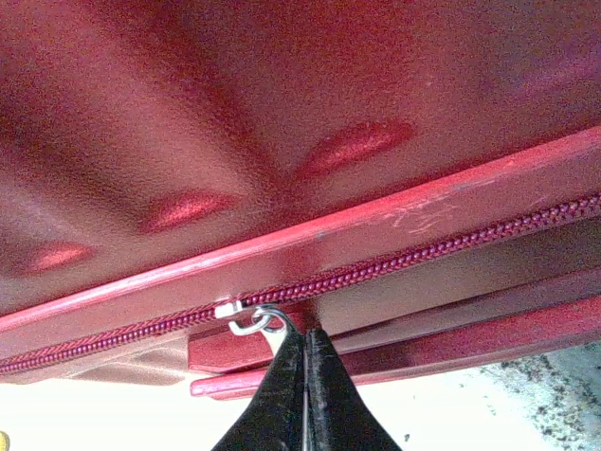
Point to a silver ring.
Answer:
[258,318]

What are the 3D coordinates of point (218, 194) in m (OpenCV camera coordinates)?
(-0.014, -0.005, 0.064)

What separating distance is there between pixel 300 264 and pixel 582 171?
0.185ft

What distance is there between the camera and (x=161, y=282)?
8.2 cm

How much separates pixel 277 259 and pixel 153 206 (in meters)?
0.027

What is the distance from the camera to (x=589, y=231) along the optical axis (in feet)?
0.315

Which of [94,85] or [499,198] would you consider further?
[499,198]

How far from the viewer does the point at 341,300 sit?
0.367 ft

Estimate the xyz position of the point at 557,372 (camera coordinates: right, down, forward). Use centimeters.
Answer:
(11.5, 6.6, 16.4)

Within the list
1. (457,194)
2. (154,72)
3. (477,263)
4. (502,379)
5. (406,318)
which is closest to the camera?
(154,72)

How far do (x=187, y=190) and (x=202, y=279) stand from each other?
2.7 centimetres

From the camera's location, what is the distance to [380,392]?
187 millimetres

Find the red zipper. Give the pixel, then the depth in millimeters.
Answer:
(424, 254), 82 millimeters

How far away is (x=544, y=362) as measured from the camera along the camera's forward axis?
168 millimetres

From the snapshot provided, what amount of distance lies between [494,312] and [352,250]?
0.068m

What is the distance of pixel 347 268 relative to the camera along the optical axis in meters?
0.085

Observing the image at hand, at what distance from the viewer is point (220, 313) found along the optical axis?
90 millimetres

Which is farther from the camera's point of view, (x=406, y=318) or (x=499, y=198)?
(x=406, y=318)

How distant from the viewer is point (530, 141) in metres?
0.062
